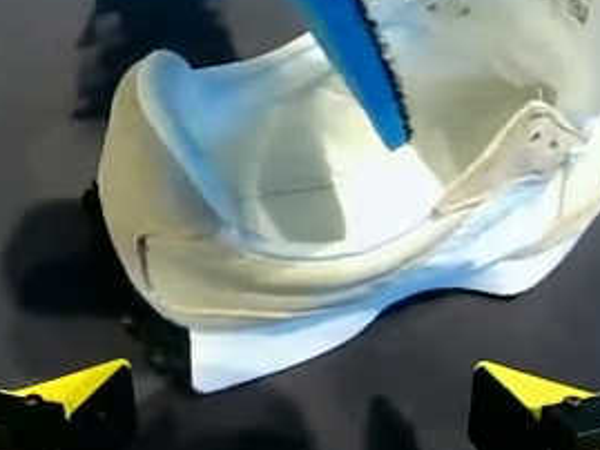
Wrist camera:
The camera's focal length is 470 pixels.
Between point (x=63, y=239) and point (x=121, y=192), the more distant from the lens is point (x=63, y=239).
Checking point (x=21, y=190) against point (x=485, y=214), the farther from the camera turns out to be point (x=21, y=190).
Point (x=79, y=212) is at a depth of 0.216 m.
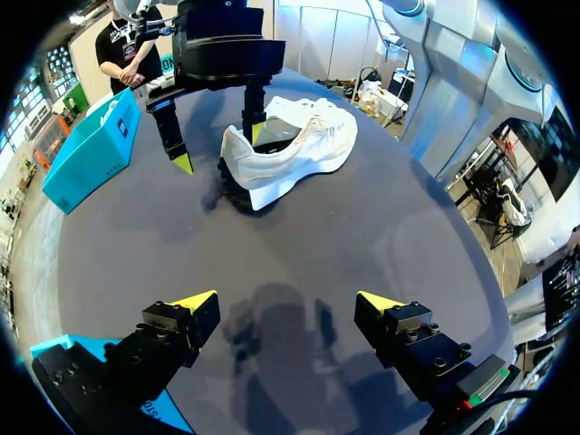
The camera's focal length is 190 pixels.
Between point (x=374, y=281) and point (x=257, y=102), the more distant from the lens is point (x=374, y=281).
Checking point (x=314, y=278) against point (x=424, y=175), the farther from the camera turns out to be point (x=424, y=175).
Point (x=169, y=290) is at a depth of 0.222 m.
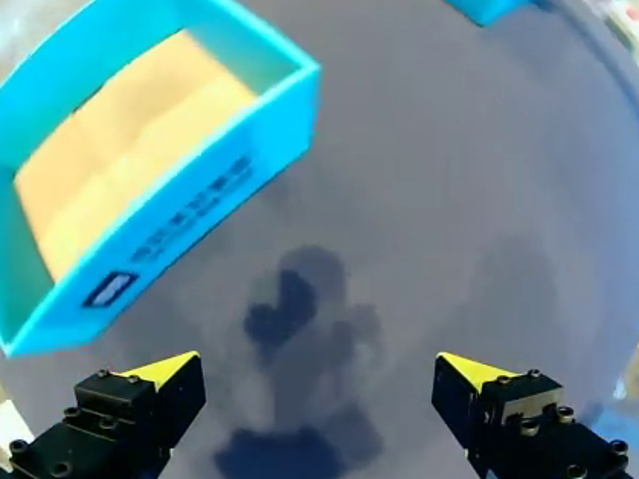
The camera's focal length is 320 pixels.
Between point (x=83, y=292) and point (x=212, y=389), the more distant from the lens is point (x=212, y=389).
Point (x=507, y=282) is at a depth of 0.355 m.
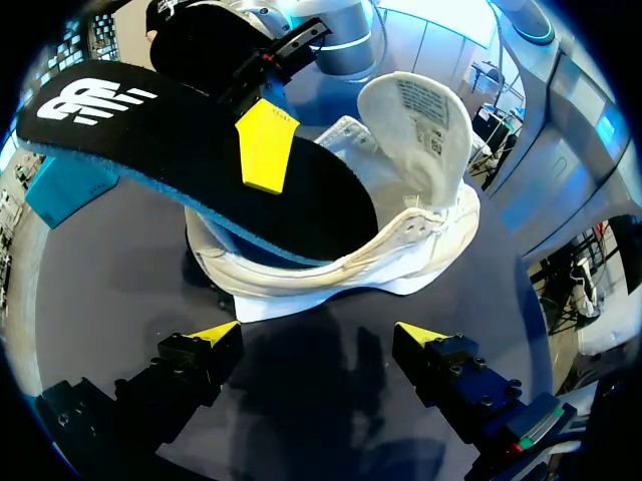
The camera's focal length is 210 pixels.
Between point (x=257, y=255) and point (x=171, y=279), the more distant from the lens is point (x=171, y=279).
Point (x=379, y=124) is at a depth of 0.112 m.
